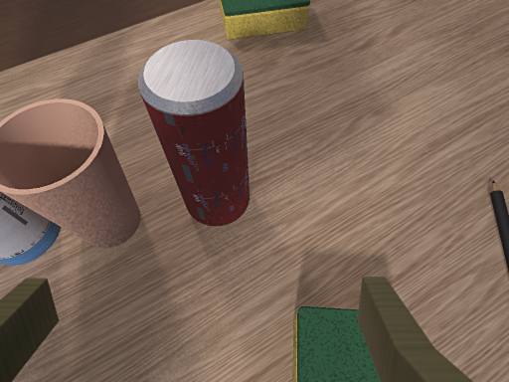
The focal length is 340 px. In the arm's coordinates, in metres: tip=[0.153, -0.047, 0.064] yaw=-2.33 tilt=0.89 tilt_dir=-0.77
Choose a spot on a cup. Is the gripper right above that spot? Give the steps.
Cup: at (56, 153)
Spot straight below the gripper: (233, 346)
Offset right in the image ≈ -0.119 m
Offset up in the image ≈ 0.113 m
Image right, in the arm's axes = (cos(yaw), sin(yaw)) = (cos(-2.33), sin(-2.33)) = (-0.688, -0.725)
Image up, in the arm's axes = (-sin(yaw), cos(yaw)) = (0.725, -0.688)
Move = offset right × image right + offset up × image up = -0.119 × (-0.688, -0.725) + 0.113 × (0.725, -0.688) = (0.164, 0.009) m
New position = tip + move = (0.153, -0.047) + (0.164, 0.009) = (0.317, -0.038) m
Length of the move = √(0.164² + 0.009²) = 0.164 m
Lined up (within 0.02 m)? 0.164 ≥ 0.02, so no
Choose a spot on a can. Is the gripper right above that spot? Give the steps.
Can: at (201, 125)
Spot straight below the gripper: (233, 346)
Offset right in the image ≈ -0.010 m
Offset up in the image ≈ 0.087 m
Image right, in the arm's axes = (cos(yaw), sin(yaw)) = (cos(-2.33), sin(-2.33)) = (-0.688, -0.725)
Image up, in the arm's axes = (-sin(yaw), cos(yaw)) = (0.725, -0.688)
Move = offset right × image right + offset up × image up = -0.010 × (-0.688, -0.725) + 0.087 × (0.725, -0.688) = (0.070, -0.053) m
New position = tip + move = (0.153, -0.047) + (0.070, -0.053) = (0.223, -0.100) m
Length of the move = √(0.070² + (-0.053)²) = 0.088 m
Lined up (within 0.02 m)? 0.088 ≥ 0.02, so no
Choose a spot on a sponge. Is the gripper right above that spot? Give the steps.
Sponge: at (262, 17)
Spot straight below the gripper: (233, 346)
Offset right in the image ≈ 0.024 m
Offset up in the image ≈ 0.326 m
Image right, in the arm's axes = (cos(yaw), sin(yaw)) = (cos(-2.33), sin(-2.33)) = (-0.688, -0.725)
Image up, in the arm's axes = (-sin(yaw), cos(yaw)) = (0.725, -0.688)
Move = offset right × image right + offset up × image up = 0.024 × (-0.688, -0.725) + 0.326 × (0.725, -0.688) = (0.220, -0.242) m
New position = tip + move = (0.153, -0.047) + (0.220, -0.242) = (0.373, -0.289) m
Length of the move = √(0.220² + (-0.242)²) = 0.327 m
Lined up (within 0.02 m)? 0.327 ≥ 0.02, so no
